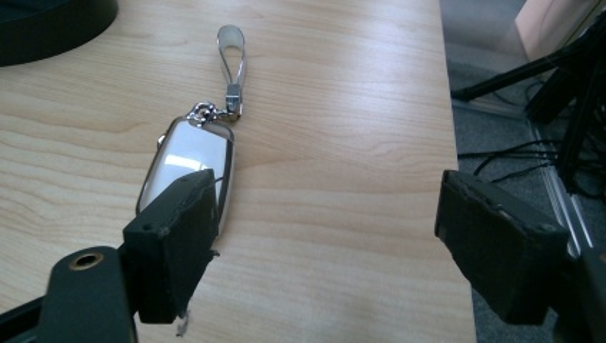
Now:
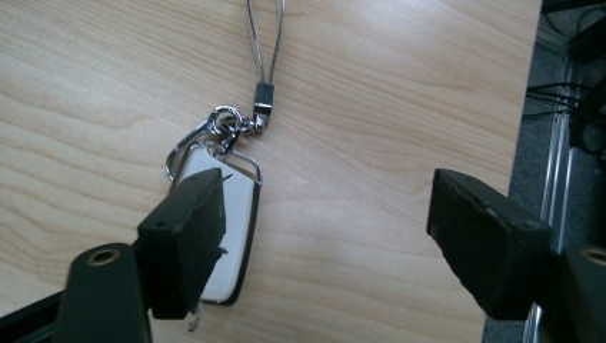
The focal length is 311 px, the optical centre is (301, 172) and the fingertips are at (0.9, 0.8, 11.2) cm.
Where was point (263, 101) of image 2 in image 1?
[233, 94]
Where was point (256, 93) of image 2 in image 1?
[227, 90]
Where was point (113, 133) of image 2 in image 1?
[116, 135]
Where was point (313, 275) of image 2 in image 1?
[289, 217]
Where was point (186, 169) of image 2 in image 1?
[170, 137]
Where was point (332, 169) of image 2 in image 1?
[297, 140]
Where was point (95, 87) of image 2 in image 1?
[104, 110]
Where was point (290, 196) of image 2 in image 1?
[263, 161]
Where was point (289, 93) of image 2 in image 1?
[255, 98]
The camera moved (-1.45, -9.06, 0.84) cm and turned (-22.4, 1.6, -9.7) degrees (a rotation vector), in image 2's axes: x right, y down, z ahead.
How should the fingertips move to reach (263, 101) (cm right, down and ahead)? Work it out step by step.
Match in image 1: (233, 94)
Lens distortion: small
With the camera's turn undone = (233, 94) rotated by (22.4, -1.6, 9.7) degrees = (237, -73)
Parallax in y = -73 - 101 = -174 px
Pixels from centre = -73 - 172 = -245 px
Depth = (focal length · move down - pixels from centre · move ahead) / parallax = (311 · (-9.06) - (-245) · 0.84) / (-174) = (-2817.66 - (-205.8)) / (-174) = -2611.86 / (-174) = 15.0 cm
Right of the camera = (x - centre x) · depth / focal length = (263 - 301) · 15.0 / 311 = -1.8 cm
Down from the camera = (y - centre y) · depth / focal length = (101 - 172) · 15.0 / 311 = -3.4 cm
From the fingertips = (right, down, depth) - fingertips = (-1.8, -3.4, 15.0) - (0.9, 0.8, 11.2) = (-2.7, -4.2, 3.8) cm
Is that point where the fingertips would close? no
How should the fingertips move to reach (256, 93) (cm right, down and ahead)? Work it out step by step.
Match in image 1: (227, 90)
Lens distortion: small
With the camera's turn undone = (227, 90) rotated by (22.4, -1.6, 9.7) degrees = (230, -81)
Parallax in y = -81 - 93 = -174 px
Pixels from centre = -81 - 172 = -253 px
Depth = (focal length · move down - pixels from centre · move ahead) / parallax = (311 · (-9.06) - (-253) · 0.84) / (-174) = (-2817.66 - (-212.52)) / (-174) = -2605.14 / (-174) = 15.0 cm
Right of the camera = (x - centre x) · depth / focal length = (256 - 301) · 15.0 / 311 = -2.2 cm
Down from the camera = (y - centre y) · depth / focal length = (93 - 172) · 15.0 / 311 = -3.8 cm
From the fingertips = (right, down, depth) - fingertips = (-2.2, -3.8, 15.0) - (0.9, 0.8, 11.2) = (-3.1, -4.6, 3.8) cm
Is that point where the fingertips would close? no
